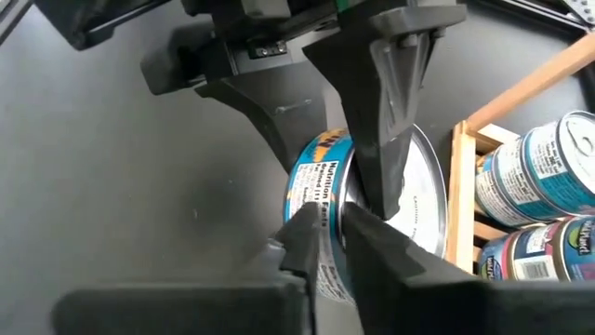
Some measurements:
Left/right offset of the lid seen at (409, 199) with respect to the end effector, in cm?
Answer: My estimate is 4.6 cm to the right.
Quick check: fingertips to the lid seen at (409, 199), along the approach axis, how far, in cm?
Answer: Estimated 3.8 cm.
